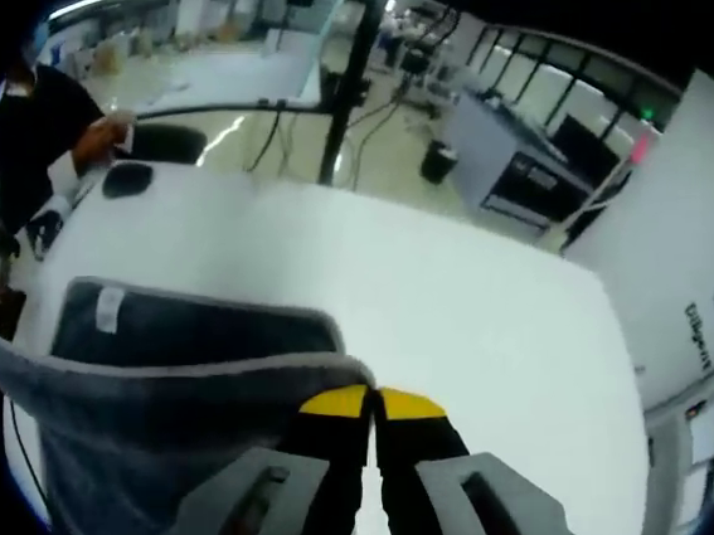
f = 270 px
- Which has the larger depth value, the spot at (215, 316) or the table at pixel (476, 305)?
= table at pixel (476, 305)
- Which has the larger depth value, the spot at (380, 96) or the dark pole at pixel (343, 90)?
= spot at (380, 96)
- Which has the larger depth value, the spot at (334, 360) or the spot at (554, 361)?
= spot at (554, 361)
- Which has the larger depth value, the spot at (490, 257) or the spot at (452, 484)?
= spot at (490, 257)
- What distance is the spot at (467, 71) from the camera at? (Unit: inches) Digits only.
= 123.9
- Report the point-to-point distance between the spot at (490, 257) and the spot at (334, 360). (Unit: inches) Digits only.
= 14.6
